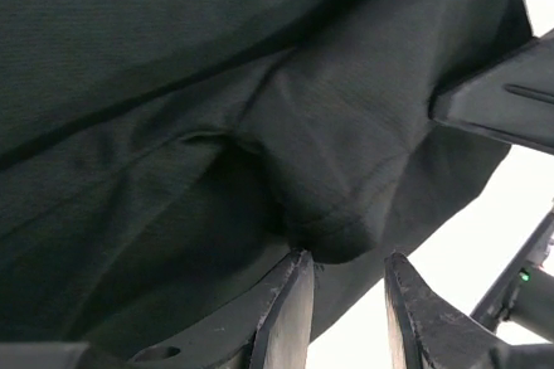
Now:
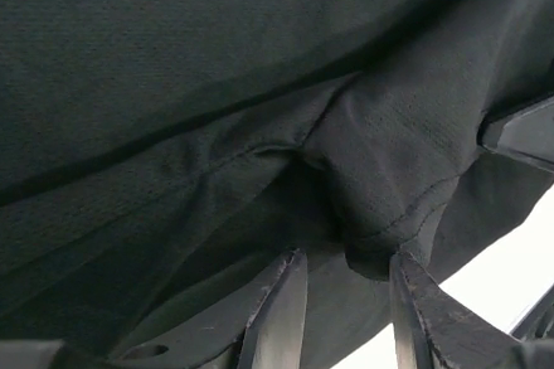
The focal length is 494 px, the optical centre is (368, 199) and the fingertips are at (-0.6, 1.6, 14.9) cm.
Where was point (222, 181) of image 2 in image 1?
[147, 174]
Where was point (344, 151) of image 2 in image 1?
[280, 134]
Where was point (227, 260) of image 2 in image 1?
[166, 255]
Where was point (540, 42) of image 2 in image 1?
[485, 8]
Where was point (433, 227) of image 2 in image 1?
[384, 206]
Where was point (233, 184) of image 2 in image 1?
[161, 175]
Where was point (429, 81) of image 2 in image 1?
[370, 54]
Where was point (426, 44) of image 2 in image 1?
[363, 15]
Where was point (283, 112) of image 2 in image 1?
[211, 95]
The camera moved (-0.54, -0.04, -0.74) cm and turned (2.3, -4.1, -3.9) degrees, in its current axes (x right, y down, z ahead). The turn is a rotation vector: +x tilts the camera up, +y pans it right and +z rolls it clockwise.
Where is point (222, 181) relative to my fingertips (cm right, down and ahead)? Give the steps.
Same point in image 1: (147, 174)
Lens distortion: small
Without the rotation = (147, 174) rotated by (-2.3, 4.1, 3.9) degrees = (190, 181)
Shift in x = 190 − 222 = -32 px
Pixels from centre = 190 − 368 = -178 px
Depth = (focal length × move right − pixels from centre × move ahead) ÷ shift = (494 × (-0.54) − (-178) × (-0.74)) ÷ (-32) = (-266.76 − 131.72) ÷ (-32) = -398.48 ÷ (-32) = 12.5 cm
Right of the camera = (x − centre x) × depth ÷ focal length = (222 − 368) × 12.5 ÷ 494 = -3.7 cm
Down from the camera = (y − centre y) × depth ÷ focal length = (181 − 199) × 12.5 ÷ 494 = -0.5 cm
Offset = (right, down, depth) − fingertips = (-3.7, -0.5, 12.5) − (-0.6, 1.6, 14.9) = (-3.1, -2.1, -2.4) cm
If I closed now, would that point be between the fingertips? no
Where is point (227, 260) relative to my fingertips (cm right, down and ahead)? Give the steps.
Same point in image 1: (166, 255)
Lens distortion: small
Without the rotation = (166, 255) rotated by (-2.3, 4.1, 3.9) degrees = (201, 261)
Shift in x = 201 − 227 = -26 px
Pixels from centre = 201 − 368 = -167 px
Depth = (focal length × move right − pixels from centre × move ahead) ÷ shift = (494 × (-0.54) − (-167) × (-0.74)) ÷ (-26) = (-266.76 − 123.58) ÷ (-26) = -390.34 ÷ (-26) = 15.0 cm
Right of the camera = (x − centre x) × depth ÷ focal length = (227 − 368) × 15.0 ÷ 494 = -4.3 cm
Down from the camera = (y − centre y) × depth ÷ focal length = (260 − 199) × 15.0 ÷ 494 = 1.9 cm
Offset = (right, down, depth) − fingertips = (-4.3, 1.9, 15.0) − (-0.6, 1.6, 14.9) = (-3.7, 0.3, 0.1) cm
If I closed now, would that point be between the fingertips? maybe
